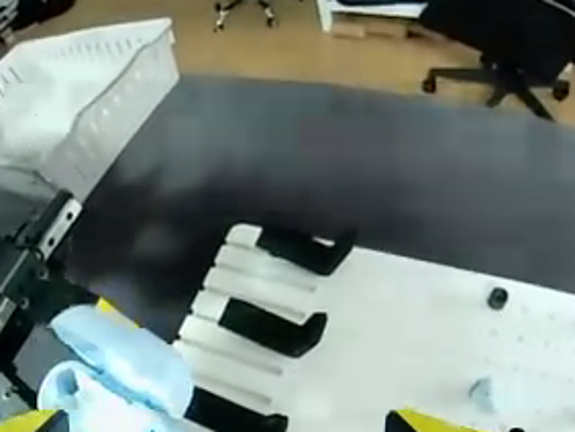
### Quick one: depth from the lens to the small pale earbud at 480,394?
Maybe 21.7 cm.

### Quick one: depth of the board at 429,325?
Maybe 25.3 cm.

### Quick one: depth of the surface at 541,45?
Maybe 103.0 cm.

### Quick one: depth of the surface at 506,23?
Maybe 111.9 cm.

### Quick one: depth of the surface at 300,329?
Maybe 24.1 cm.

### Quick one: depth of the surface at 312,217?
Maybe 33.1 cm.

